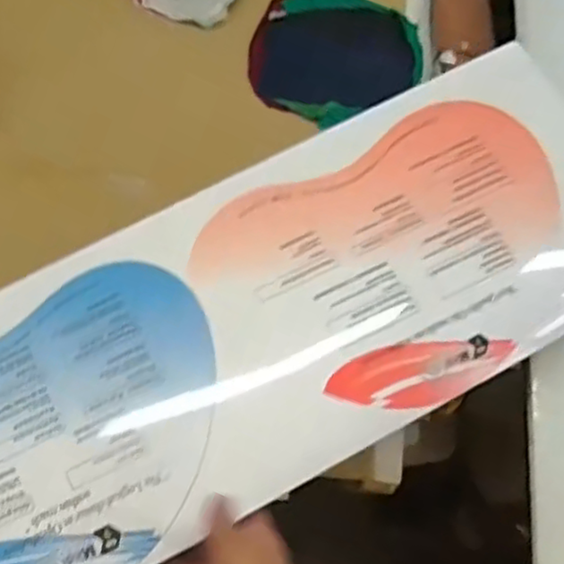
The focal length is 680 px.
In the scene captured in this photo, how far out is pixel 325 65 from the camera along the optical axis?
2.572ft

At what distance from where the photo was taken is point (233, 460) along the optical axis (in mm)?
471

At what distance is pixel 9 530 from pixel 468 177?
17.31 inches

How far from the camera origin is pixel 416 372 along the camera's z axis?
52.3cm

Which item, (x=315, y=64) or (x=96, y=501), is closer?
(x=96, y=501)

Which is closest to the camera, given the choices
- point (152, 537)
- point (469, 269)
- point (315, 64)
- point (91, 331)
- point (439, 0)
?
point (152, 537)

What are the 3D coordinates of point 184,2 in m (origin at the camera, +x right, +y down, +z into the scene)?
(-0.114, -0.318, 0.771)

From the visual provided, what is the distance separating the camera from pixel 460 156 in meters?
0.58

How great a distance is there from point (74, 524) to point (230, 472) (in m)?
0.11

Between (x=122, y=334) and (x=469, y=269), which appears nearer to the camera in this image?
(x=122, y=334)

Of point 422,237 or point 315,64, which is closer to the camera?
point 422,237

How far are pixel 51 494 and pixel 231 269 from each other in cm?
21.2

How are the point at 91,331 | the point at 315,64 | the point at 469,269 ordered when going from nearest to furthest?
the point at 91,331 → the point at 469,269 → the point at 315,64

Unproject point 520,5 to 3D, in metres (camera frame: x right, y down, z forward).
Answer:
(0.274, -0.325, 0.865)

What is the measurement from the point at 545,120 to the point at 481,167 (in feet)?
0.27

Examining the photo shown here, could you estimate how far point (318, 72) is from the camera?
0.78m

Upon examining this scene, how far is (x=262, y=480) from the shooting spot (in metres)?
0.47

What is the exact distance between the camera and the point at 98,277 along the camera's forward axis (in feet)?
1.70

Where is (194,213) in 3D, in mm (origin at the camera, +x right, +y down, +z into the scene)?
(-73, -55, 548)

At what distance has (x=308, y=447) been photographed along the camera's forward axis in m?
0.49

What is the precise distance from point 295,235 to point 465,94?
19.7 centimetres

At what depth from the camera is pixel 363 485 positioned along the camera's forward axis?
0.65m

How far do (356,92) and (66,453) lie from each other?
52.0 cm
